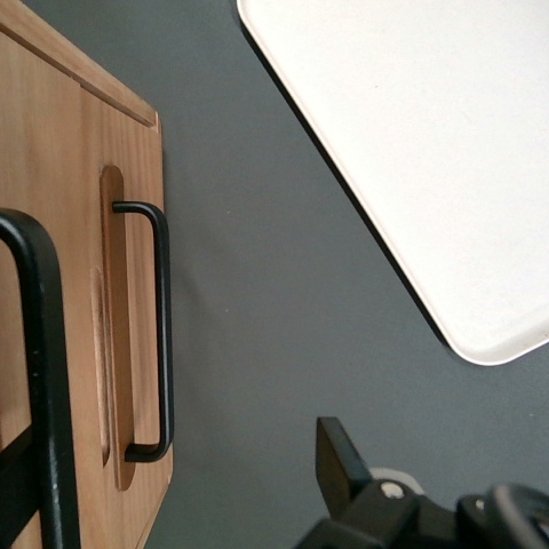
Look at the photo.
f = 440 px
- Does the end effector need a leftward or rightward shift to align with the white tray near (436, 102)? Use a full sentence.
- Horizontally, the white tray is offset from the gripper to the right.
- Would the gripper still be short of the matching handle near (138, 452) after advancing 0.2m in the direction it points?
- No.
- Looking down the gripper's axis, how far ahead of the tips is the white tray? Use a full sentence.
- The fingertips would draw even with the white tray after a forward move of 0.215m.
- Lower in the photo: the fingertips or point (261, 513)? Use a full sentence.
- Point (261, 513) is lower in the photo.
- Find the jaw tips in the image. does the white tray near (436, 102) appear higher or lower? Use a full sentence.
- In the image, the white tray near (436, 102) appears higher than the jaw tips.
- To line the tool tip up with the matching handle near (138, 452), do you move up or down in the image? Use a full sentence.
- In the gripper's camera frame, the direction toward the matching handle near (138, 452) is down.
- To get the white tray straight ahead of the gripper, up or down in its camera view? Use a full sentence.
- The gripper, to aim squarely at the white tray, must move in the image up.
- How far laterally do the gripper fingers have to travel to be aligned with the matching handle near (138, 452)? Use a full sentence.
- The left-right offset of the matching handle near (138, 452) with respect to the end effector is 0.036m to the left.
